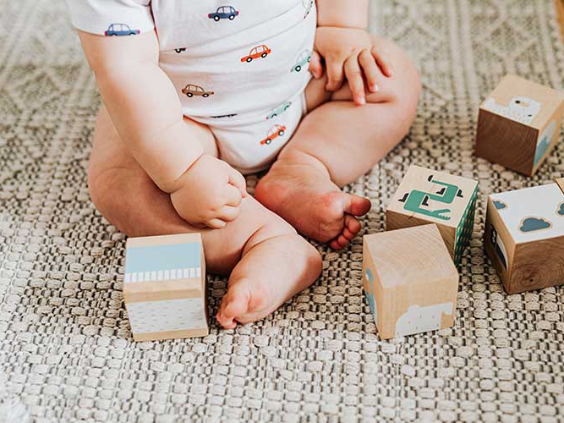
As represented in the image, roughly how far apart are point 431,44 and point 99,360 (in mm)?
703

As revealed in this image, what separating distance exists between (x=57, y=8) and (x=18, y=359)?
0.71m

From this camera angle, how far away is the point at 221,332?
81 cm

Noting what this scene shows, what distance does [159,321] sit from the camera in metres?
0.79

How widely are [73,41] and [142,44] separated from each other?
492mm

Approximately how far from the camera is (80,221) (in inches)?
37.6

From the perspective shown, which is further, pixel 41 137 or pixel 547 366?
pixel 41 137

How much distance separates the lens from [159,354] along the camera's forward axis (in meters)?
0.80

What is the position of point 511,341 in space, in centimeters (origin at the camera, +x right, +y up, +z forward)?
(23, -13, 79)

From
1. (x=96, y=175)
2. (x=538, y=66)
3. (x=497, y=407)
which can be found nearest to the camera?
(x=497, y=407)

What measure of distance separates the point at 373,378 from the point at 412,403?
0.14 feet

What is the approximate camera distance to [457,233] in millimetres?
822

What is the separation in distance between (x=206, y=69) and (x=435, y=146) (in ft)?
1.08

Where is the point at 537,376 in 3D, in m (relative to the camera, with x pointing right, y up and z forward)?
(0.24, -0.16, 0.75)

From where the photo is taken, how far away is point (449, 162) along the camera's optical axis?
101 centimetres

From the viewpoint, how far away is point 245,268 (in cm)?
80

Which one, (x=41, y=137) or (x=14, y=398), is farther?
(x=41, y=137)

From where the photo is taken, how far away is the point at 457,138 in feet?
3.41

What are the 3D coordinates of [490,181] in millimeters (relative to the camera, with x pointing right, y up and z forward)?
(254, 37, 974)

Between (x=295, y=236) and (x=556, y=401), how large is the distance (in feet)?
1.00

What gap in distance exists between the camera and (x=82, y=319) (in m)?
0.83

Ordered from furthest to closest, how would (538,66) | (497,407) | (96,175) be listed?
(538,66), (96,175), (497,407)
